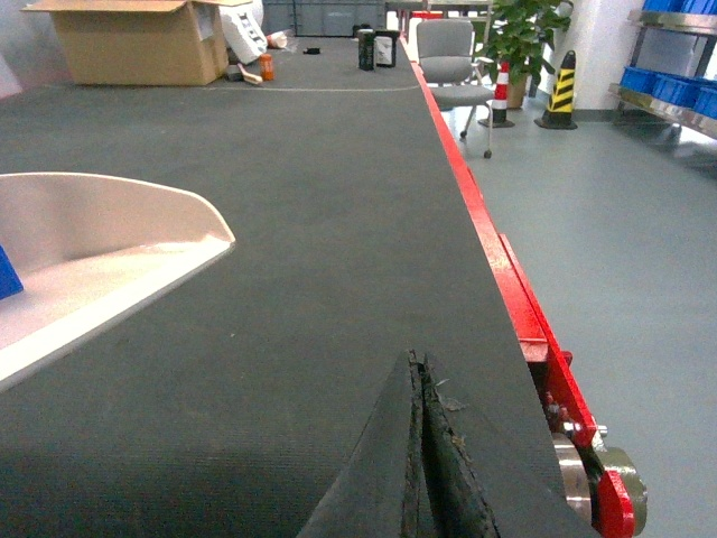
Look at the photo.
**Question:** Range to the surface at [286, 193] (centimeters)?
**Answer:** 75.7cm

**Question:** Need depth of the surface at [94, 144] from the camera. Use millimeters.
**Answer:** 986mm

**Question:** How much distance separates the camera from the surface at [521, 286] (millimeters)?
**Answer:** 527mm

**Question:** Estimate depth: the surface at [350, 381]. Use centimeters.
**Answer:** 39.5cm

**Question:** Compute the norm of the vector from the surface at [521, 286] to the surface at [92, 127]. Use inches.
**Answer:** 43.6in

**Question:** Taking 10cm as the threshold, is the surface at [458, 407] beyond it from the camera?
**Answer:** nope

